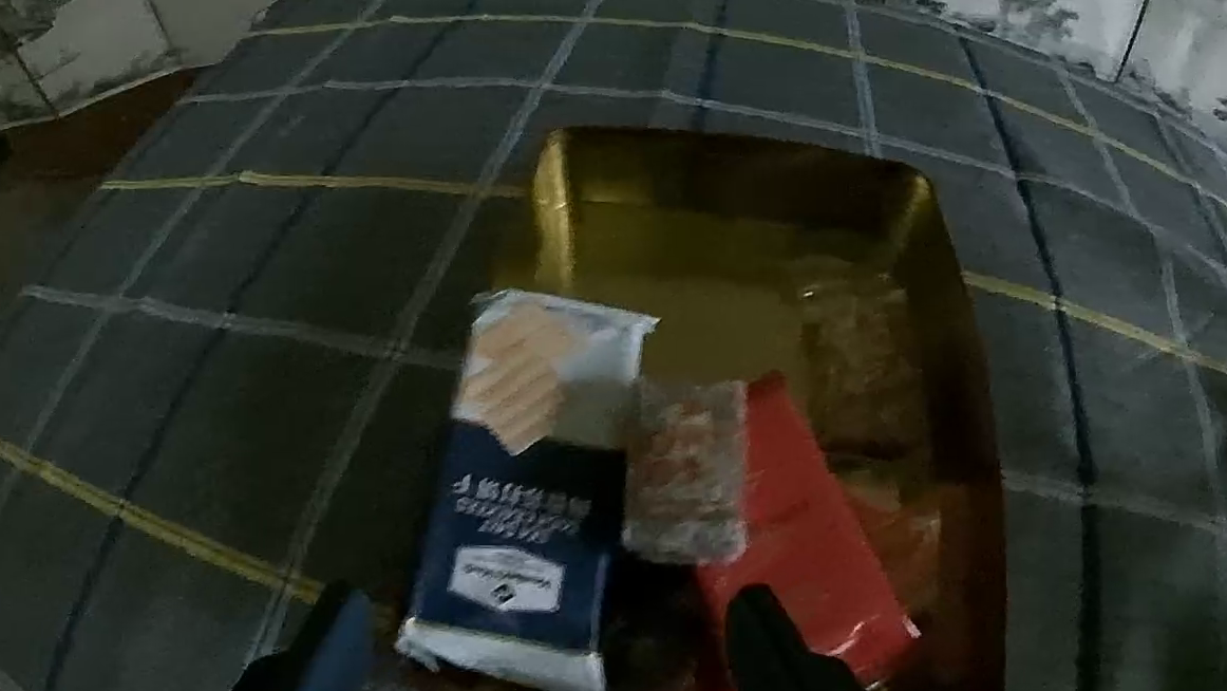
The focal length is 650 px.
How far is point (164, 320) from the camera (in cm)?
31.6
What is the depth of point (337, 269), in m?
0.32
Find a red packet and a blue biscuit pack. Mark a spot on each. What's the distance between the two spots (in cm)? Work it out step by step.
Red packet: pixel (811, 549), depth ≈ 17.4 cm
Blue biscuit pack: pixel (524, 526), depth ≈ 18.2 cm
Gap in the image plane ≈ 8.3 cm
Depth gap = 18.2 − 17.4 = 0.8 cm
Total distance = √(gap in the image plane² + depth gap²) = √(8.3² + 0.8²) = 8.3 cm
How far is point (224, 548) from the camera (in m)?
0.24
